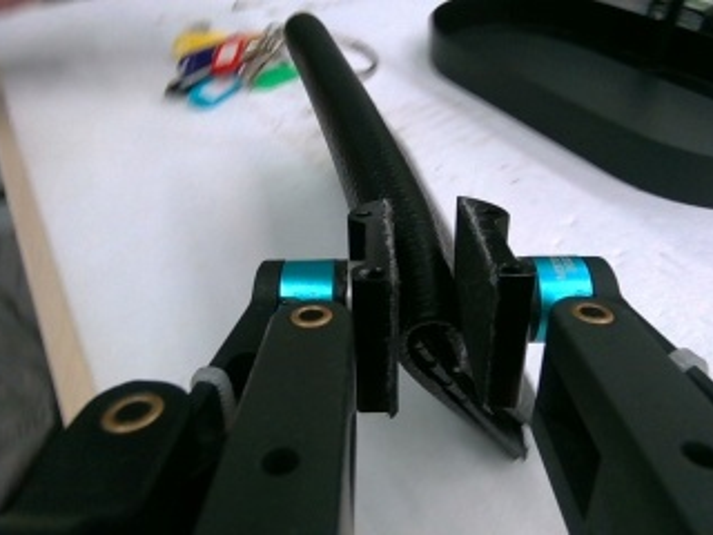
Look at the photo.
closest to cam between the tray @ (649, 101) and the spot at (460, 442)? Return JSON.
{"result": "spot at (460, 442)"}
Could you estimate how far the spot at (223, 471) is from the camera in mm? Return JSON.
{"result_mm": 50}
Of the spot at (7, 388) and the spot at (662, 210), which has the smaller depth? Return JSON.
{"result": "spot at (662, 210)"}
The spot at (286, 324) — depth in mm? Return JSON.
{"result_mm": 75}
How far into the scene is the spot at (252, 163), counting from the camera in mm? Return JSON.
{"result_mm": 291}
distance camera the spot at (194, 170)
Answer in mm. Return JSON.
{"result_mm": 289}
